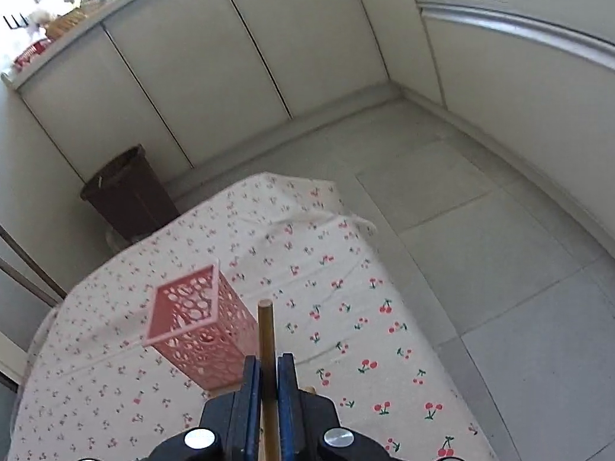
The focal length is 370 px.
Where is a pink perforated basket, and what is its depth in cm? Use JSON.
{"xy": [201, 326], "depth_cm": 29.8}
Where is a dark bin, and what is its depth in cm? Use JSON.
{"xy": [125, 190], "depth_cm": 102.8}
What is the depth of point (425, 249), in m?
0.716
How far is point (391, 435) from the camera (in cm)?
26.4
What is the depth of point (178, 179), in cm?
133.9
